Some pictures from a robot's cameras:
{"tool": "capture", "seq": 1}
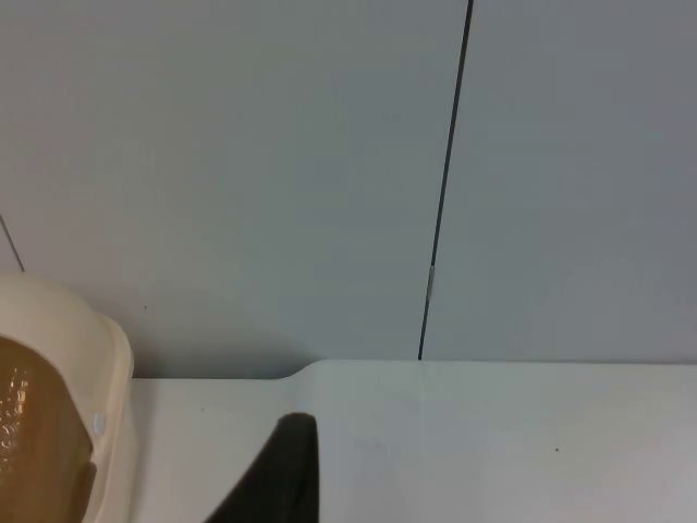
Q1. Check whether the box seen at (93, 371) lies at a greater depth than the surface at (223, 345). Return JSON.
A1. {"result": false}

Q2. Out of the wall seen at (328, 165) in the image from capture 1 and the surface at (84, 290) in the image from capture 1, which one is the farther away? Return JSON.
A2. {"result": "surface at (84, 290) in the image from capture 1"}

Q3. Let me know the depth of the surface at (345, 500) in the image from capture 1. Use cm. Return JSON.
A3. {"result_cm": 61.9}

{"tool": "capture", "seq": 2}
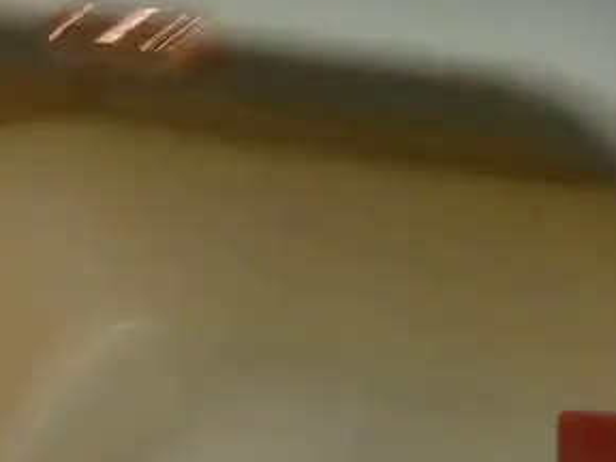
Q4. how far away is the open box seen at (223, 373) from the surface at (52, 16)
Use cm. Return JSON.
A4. {"result_cm": 23.9}

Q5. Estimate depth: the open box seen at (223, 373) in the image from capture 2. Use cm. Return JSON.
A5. {"result_cm": 61.5}

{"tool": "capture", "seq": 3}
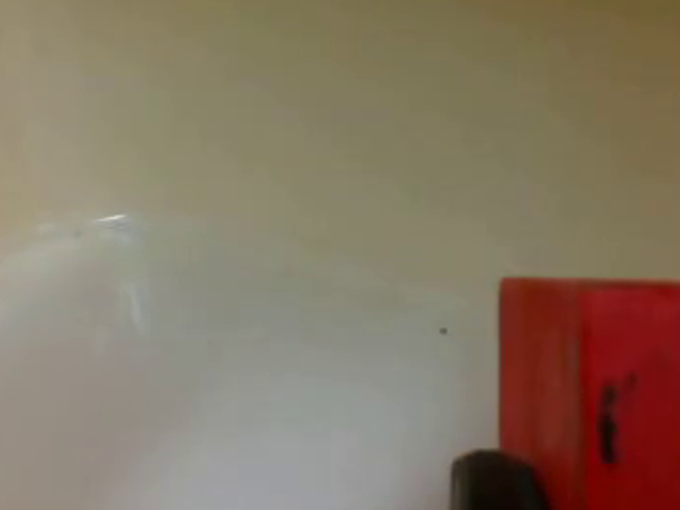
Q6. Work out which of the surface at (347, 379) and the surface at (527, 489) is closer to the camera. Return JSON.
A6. {"result": "surface at (527, 489)"}

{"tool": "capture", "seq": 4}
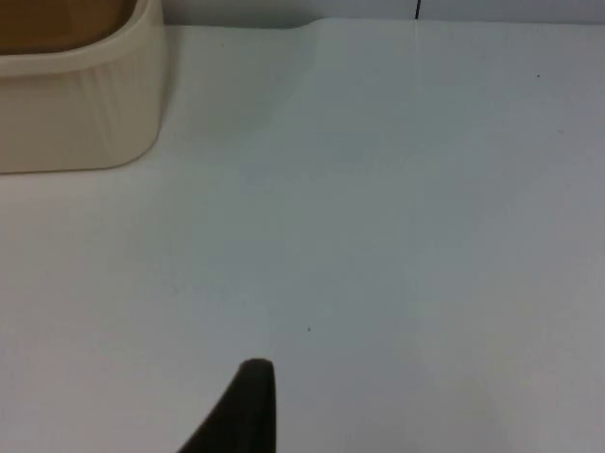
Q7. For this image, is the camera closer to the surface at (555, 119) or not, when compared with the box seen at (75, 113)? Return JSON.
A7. {"result": false}

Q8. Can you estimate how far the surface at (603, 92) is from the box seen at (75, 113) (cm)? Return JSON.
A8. {"result_cm": 52.1}

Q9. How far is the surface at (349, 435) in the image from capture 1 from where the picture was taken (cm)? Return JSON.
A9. {"result_cm": 67.5}

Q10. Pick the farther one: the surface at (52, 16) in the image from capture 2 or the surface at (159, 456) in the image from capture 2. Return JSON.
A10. {"result": "surface at (159, 456) in the image from capture 2"}

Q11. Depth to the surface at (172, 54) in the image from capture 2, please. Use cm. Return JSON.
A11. {"result_cm": 41.2}

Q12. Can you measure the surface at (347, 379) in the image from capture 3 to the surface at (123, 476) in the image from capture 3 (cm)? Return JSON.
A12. {"result_cm": 6.6}

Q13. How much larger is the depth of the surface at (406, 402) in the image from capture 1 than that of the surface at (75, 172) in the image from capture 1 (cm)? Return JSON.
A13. {"result_cm": 14.9}

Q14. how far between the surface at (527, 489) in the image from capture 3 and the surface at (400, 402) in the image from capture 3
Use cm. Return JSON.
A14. {"result_cm": 21.6}

